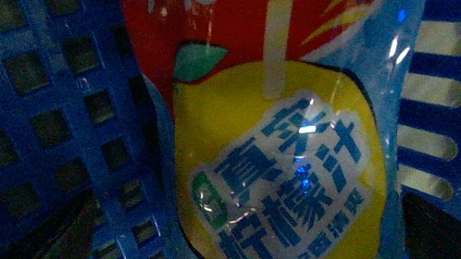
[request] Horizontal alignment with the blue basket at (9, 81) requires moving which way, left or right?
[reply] left
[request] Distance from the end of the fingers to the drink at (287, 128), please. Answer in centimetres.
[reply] 4.2
